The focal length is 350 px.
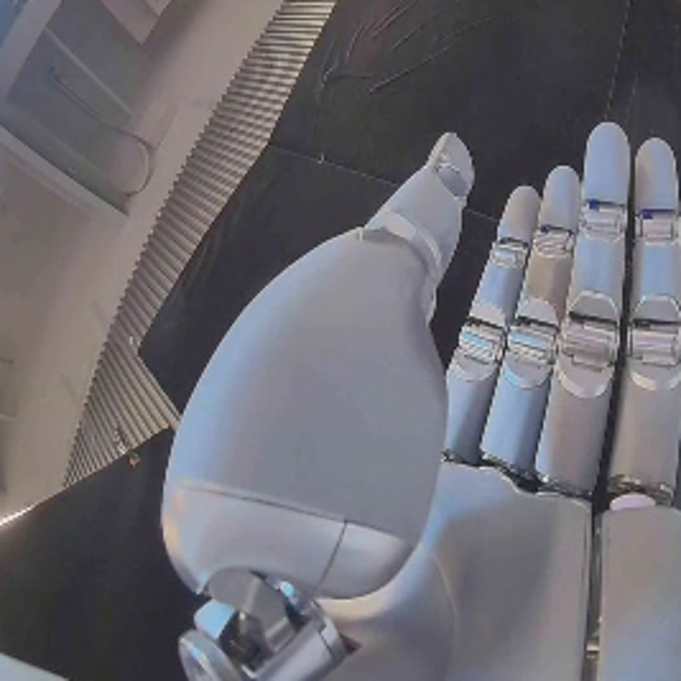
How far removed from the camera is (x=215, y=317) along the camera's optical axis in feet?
3.42

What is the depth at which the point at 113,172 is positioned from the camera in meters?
1.52

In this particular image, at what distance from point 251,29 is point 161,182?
77.8cm

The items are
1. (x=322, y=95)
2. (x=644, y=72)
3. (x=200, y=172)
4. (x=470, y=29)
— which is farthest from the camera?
(x=200, y=172)

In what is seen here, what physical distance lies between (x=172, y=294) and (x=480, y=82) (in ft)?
3.73

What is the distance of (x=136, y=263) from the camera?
4.996 feet

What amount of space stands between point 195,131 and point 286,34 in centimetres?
59.1

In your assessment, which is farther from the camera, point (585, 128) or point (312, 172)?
point (312, 172)

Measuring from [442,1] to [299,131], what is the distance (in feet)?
1.97

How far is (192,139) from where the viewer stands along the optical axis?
5.008ft

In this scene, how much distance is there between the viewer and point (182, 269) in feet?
4.25

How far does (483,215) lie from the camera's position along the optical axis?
0.70m

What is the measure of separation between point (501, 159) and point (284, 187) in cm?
64.9

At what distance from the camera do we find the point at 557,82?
2.083ft

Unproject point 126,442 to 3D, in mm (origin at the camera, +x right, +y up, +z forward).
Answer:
(-867, -352, 1278)

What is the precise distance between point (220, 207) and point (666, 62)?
1.49 meters

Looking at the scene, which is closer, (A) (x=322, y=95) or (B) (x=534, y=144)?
(B) (x=534, y=144)

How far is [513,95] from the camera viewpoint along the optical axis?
69.3cm

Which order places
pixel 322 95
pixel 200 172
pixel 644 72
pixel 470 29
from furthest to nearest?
pixel 200 172, pixel 322 95, pixel 470 29, pixel 644 72

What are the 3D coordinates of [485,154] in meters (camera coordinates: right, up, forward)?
(0.341, 0.353, 0.714)

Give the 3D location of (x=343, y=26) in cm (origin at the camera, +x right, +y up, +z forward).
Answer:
(-2.7, 91.9, 105.7)

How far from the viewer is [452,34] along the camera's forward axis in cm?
81.5

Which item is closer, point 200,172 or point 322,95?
point 322,95
